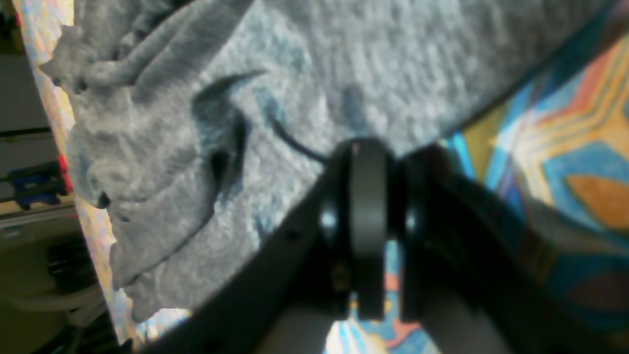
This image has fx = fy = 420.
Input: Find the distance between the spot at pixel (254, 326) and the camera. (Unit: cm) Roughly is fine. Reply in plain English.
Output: Its depth is about 6 centimeters.
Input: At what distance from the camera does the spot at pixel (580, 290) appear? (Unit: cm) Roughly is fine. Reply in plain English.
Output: It's 10 centimeters away.
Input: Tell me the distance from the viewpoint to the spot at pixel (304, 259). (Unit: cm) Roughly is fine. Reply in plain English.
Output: The spot at pixel (304, 259) sits about 8 centimeters away.
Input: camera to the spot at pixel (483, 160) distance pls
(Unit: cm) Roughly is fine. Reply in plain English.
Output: Around 12 centimeters.
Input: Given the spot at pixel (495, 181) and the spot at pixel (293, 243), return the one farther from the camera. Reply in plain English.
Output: The spot at pixel (495, 181) is further away.
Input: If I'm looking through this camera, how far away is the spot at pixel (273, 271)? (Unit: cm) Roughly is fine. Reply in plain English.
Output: 8 centimeters or so.
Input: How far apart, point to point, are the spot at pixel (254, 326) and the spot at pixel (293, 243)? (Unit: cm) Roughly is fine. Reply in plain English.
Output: It comes to 2 centimeters.
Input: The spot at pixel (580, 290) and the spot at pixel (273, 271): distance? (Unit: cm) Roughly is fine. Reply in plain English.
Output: Roughly 9 centimeters in a straight line.
